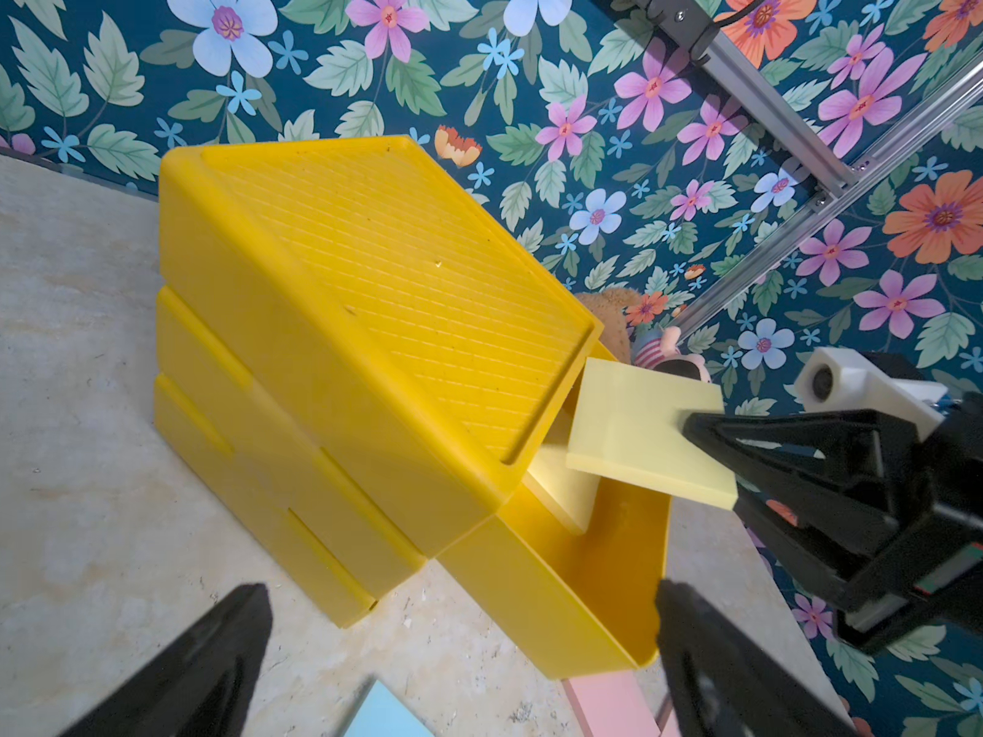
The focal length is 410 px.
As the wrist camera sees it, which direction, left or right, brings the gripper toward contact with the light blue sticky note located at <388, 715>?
left

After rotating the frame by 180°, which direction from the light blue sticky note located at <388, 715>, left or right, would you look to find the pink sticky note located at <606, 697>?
left

